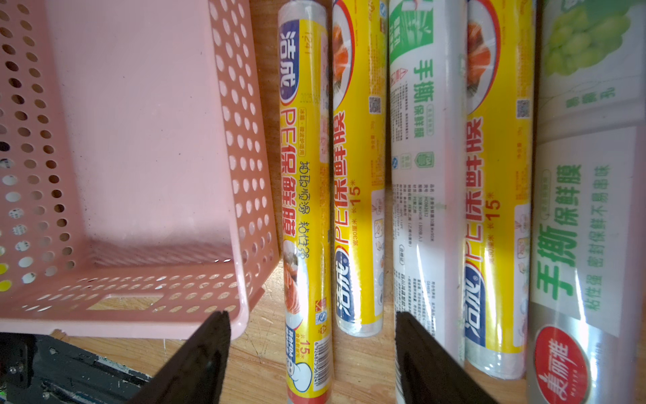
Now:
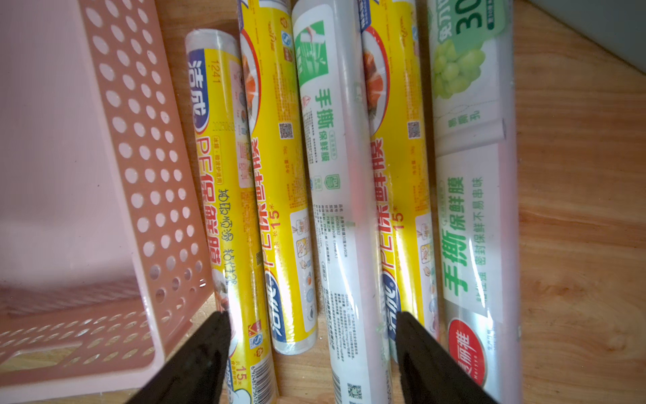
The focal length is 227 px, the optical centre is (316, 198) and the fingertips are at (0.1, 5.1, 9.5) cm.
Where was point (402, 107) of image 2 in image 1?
[511, 83]
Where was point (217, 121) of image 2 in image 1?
[305, 93]
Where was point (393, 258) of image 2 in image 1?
[481, 250]
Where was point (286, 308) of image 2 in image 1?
[356, 288]
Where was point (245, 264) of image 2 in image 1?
[317, 240]
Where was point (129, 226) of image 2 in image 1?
[228, 184]
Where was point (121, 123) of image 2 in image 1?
[223, 87]
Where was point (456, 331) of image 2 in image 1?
[550, 340]
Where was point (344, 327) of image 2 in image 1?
[421, 315]
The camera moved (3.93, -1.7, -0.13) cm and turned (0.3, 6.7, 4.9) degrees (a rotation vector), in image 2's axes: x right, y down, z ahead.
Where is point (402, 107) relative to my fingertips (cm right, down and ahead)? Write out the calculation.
Match in image 1: (511, 83)
Lens distortion: small
With the camera's turn undone = (511, 83) rotated by (-0.3, -6.7, -4.9) degrees = (459, 80)
Parallax in x = 459 - 402 = 57 px
Pixels from centre = 459 - 316 = 143 px
Depth = (focal length * move right - pixels from centre * move ahead) / parallax = (227 * 3.93 - 143 * (-0.13)) / 57 = (892.11 - (-18.59)) / 57 = 910.7 / 57 = 16.0 cm
Right of the camera ~ 6.0 cm
Down from the camera ~ -6.0 cm
Offset = (right, down, depth) - fingertips = (6.0, -6.0, 16.0) - (0.1, 5.1, 9.5) = (5.9, -11.1, 6.5) cm
If I closed now, would that point be between the fingertips? no
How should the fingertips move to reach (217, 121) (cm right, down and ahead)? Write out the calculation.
Match in image 1: (305, 93)
Lens distortion: small
With the camera's turn undone = (305, 93) rotated by (-0.3, -6.7, -4.9) degrees = (269, 95)
Parallax in x = 269 - 217 = 52 px
Pixels from centre = 269 - 316 = -47 px
Depth = (focal length * move right - pixels from centre * move ahead) / parallax = (227 * 3.93 - (-47) * (-0.13)) / 52 = (892.11 - 6.11) / 52 = 886 / 52 = 17.0 cm
Right of the camera ~ -7.4 cm
Down from the camera ~ -5.4 cm
Offset = (right, down, depth) - fingertips = (-7.4, -5.4, 17.0) - (0.1, 5.1, 9.5) = (-7.5, -10.5, 7.5) cm
If I closed now, would that point be between the fingertips? no
